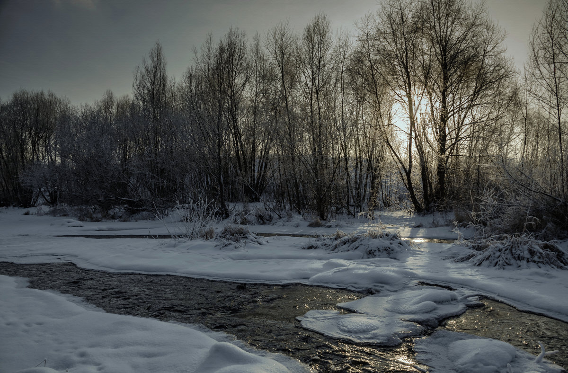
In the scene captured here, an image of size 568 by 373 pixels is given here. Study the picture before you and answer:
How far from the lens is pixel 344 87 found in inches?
625

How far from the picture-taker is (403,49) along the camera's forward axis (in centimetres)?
1305

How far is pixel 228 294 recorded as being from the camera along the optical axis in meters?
4.30

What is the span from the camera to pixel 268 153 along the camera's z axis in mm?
19219

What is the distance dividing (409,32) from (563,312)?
40.2ft

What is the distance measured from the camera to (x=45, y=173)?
61.2 feet

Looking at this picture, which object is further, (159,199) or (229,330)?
(159,199)

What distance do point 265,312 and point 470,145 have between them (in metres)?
11.7

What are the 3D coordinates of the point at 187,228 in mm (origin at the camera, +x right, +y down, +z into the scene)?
(-2558, 1107, 8539)

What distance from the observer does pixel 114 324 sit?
3014mm

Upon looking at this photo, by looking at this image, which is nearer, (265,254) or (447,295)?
(447,295)

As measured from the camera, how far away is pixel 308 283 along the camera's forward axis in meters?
4.72

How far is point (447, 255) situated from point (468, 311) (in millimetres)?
2772

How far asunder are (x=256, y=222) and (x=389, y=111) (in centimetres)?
758

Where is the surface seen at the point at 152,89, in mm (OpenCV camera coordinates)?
(-7153, -5271, 17594)

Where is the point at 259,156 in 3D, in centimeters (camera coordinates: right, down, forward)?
(-161, -195, 2095)

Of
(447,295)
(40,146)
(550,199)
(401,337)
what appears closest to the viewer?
(401,337)

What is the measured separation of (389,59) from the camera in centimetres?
1334

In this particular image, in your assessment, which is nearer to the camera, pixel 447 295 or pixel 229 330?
pixel 229 330

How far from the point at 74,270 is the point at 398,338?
5.59m

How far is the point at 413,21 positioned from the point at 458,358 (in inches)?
533

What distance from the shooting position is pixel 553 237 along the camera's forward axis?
5777mm

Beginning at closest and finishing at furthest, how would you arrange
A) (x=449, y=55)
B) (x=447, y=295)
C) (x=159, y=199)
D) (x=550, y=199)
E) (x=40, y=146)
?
(x=447, y=295), (x=550, y=199), (x=449, y=55), (x=159, y=199), (x=40, y=146)
